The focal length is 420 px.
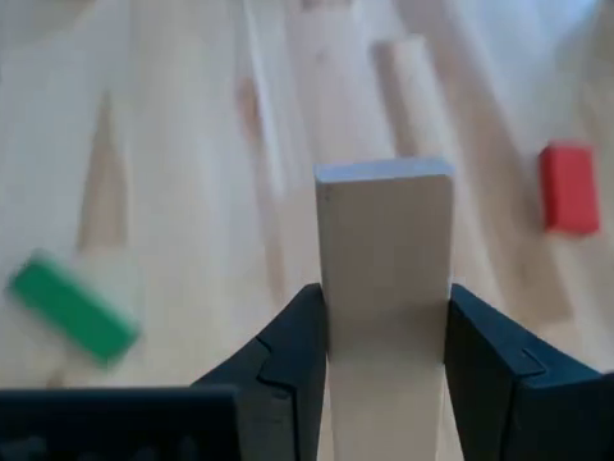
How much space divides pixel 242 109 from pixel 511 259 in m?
0.213

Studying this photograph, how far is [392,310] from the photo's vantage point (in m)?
0.096

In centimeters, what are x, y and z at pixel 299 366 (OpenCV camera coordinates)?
(-0.1, 2.2, 6.8)

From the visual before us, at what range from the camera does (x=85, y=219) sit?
27.4 cm

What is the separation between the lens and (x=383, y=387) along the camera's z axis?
0.106 meters

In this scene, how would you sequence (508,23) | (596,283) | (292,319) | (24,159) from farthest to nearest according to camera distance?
(508,23)
(24,159)
(596,283)
(292,319)

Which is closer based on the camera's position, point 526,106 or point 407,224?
point 407,224

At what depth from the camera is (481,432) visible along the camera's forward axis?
73 millimetres

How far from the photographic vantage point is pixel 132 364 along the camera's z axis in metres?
0.245

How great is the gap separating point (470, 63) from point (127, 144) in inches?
10.27

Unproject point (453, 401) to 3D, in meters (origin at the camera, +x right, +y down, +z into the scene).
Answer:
(0.032, 0.037, 0.086)

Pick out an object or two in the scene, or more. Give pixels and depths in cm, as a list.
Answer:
- plain light wood block [384, 243]: 9.1 cm

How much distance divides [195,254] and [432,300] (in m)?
0.199

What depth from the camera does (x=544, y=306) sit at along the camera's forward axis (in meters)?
0.255

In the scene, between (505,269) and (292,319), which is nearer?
(292,319)

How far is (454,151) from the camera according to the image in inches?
11.45

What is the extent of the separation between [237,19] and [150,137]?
0.388 ft

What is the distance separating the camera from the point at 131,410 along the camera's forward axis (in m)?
0.037
